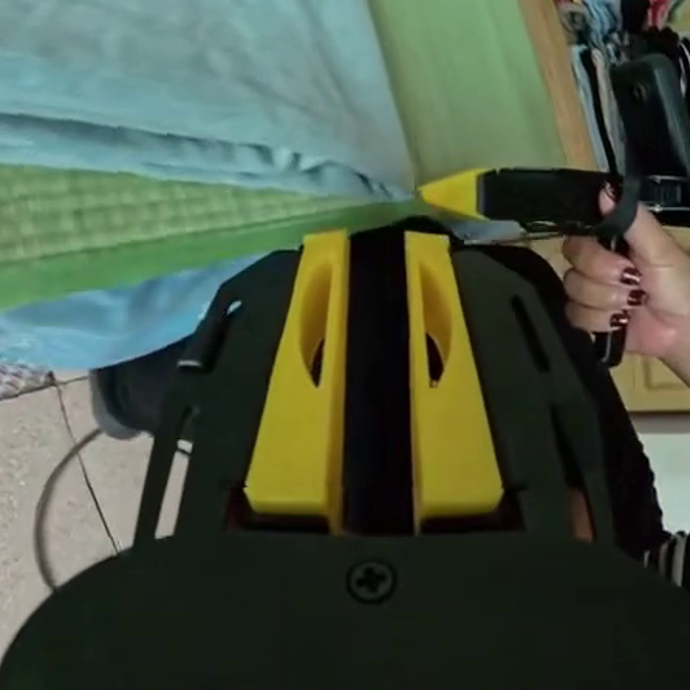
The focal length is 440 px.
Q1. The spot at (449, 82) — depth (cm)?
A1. It's 26.5 centimetres away.

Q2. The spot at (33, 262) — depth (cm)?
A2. It's 9.5 centimetres away.

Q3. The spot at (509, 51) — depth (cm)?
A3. It's 38.1 centimetres away.

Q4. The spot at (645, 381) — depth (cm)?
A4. It's 109.3 centimetres away.

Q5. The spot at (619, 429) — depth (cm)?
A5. It's 30.6 centimetres away.

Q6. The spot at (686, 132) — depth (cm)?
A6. It's 17.6 centimetres away.

